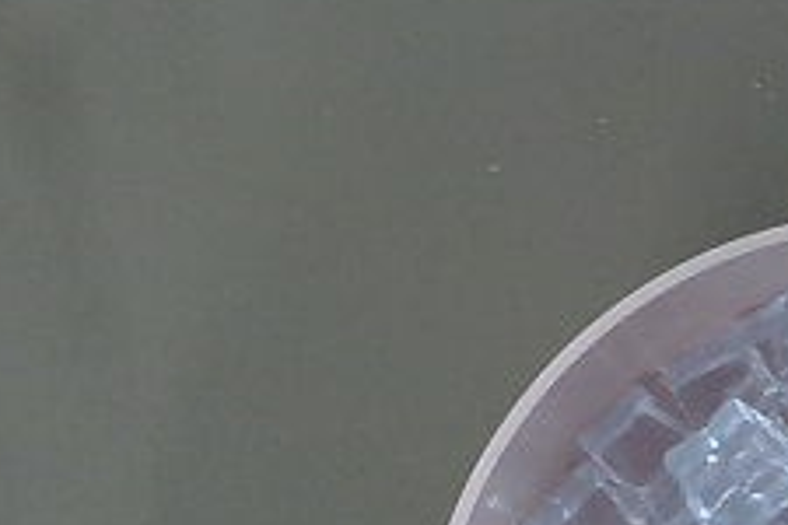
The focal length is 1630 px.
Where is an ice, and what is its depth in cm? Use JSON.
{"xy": [737, 474], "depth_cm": 36.2}
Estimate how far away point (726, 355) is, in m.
0.371
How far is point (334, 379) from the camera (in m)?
0.434
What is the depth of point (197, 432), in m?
0.434
